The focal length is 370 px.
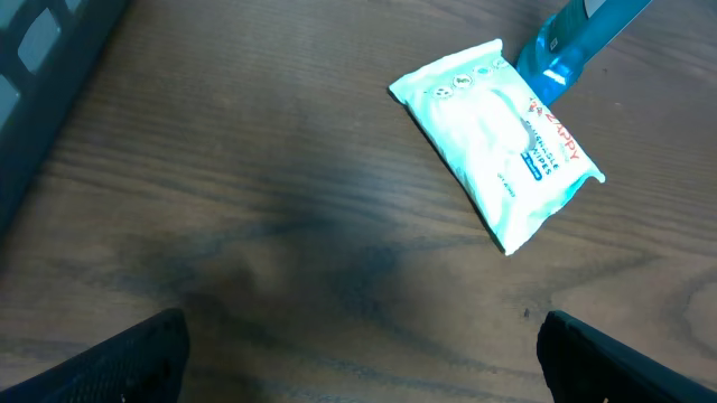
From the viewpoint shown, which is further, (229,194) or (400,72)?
(400,72)

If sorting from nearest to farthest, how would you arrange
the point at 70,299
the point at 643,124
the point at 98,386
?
the point at 98,386 → the point at 70,299 → the point at 643,124

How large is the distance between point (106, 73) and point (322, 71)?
0.124m

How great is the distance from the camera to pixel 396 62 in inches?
10.11

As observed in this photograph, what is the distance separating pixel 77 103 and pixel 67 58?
0.024m

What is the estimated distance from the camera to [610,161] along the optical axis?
0.268 meters

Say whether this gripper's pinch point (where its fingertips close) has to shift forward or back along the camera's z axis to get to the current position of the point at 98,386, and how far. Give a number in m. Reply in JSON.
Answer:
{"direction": "back", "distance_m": 0.030}

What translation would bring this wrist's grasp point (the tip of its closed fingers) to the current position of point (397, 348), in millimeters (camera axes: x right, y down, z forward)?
(19, 40, 87)

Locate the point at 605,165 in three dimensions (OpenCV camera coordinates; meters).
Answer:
(0.179, -0.027, 0.265)

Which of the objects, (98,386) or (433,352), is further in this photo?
(433,352)

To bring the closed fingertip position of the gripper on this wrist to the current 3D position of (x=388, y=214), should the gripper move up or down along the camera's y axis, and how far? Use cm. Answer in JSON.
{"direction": "up", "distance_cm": 2.7}

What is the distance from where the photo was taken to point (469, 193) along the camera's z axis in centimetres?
21.6

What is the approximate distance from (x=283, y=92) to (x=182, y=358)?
171 millimetres

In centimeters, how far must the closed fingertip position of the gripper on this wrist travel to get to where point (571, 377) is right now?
5.1

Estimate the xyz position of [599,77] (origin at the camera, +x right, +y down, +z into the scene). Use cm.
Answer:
(20.0, -10.5, 30.2)

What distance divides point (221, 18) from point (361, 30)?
0.095 meters

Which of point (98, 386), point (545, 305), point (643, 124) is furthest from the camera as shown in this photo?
point (643, 124)

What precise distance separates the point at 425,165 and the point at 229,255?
0.127 m

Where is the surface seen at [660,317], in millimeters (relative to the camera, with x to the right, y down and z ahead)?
(187, 72, 225)

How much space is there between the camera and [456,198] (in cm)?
22.5

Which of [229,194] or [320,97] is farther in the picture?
[320,97]

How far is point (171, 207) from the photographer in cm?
18.4

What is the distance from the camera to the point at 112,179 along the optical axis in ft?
0.598

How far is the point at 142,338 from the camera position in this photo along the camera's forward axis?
77 millimetres

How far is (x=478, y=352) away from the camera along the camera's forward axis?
0.629 ft

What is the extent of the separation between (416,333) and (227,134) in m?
0.150

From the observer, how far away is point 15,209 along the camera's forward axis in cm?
16.6
